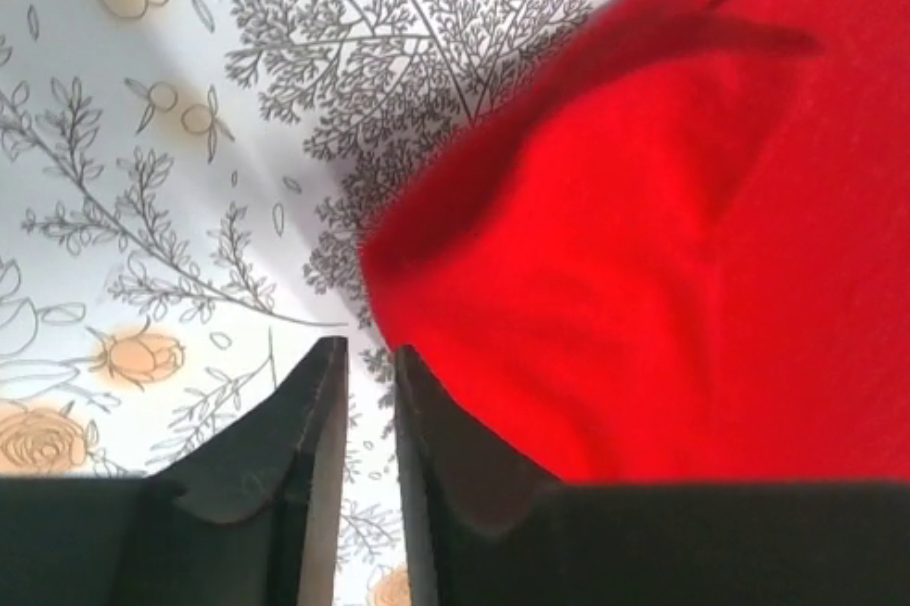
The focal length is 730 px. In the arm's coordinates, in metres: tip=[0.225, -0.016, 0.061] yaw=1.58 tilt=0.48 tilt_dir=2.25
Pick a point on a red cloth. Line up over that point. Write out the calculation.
Red cloth: pixel (692, 264)
Going straight down, the gripper lands at: (296, 243)
Error right in the picture ≈ 0.131 m
Error up in the picture ≈ -0.033 m
Picture right, in the arm's axes = (cos(yaw), sin(yaw)) = (cos(1.58), sin(1.58)) = (-0.009, 1.000)
Picture up, in the arm's axes = (-sin(yaw), cos(yaw)) = (-1.000, -0.009)
Move = error right × picture right + error up × picture up = 0.131 × (-0.009, 1.000) + (-0.033) × (-1.000, -0.009) = (0.032, 0.131) m
Target = tip + move = (0.225, -0.016) + (0.032, 0.131) = (0.257, 0.115) m
Length of the move = √(0.032² + 0.131²) = 0.135 m
Lined up to begin with (within 0.02 m)? 0.135 ≥ 0.02, so no
